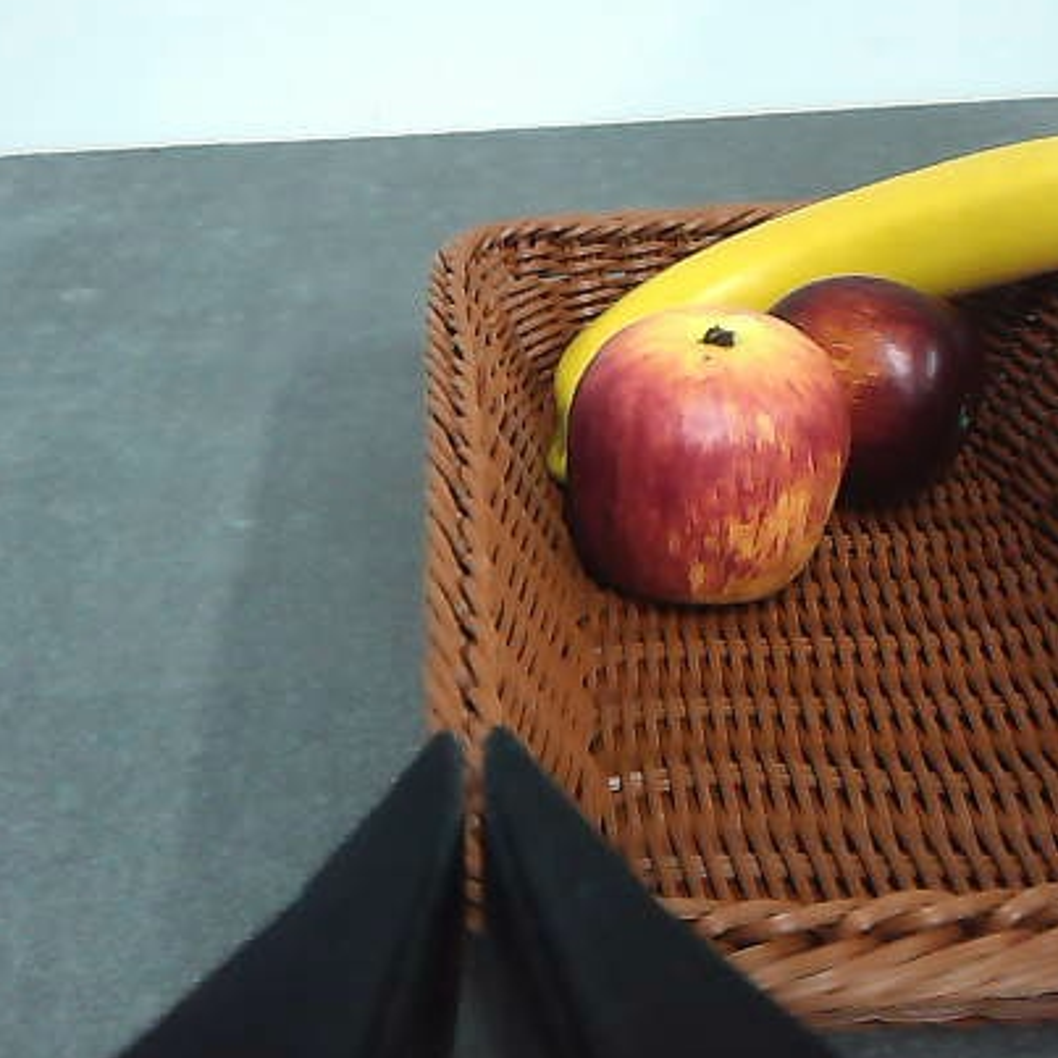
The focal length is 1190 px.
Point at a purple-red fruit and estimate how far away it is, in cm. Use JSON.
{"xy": [888, 381], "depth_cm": 31.8}
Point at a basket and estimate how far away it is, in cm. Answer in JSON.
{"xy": [928, 901], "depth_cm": 18.7}
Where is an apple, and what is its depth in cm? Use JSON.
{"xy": [704, 460], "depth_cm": 27.6}
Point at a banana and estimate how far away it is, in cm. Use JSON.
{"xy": [901, 242], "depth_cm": 34.9}
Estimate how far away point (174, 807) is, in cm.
27.7
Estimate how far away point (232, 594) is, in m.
0.343
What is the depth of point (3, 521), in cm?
38.0
